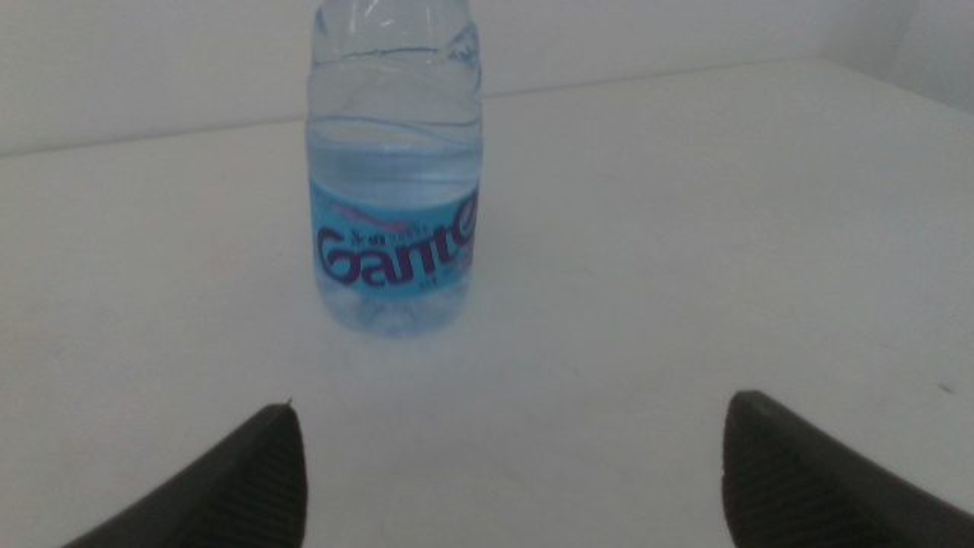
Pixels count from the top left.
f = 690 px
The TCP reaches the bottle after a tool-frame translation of 0.037 m left, 0.002 m up and 0.131 m forward.
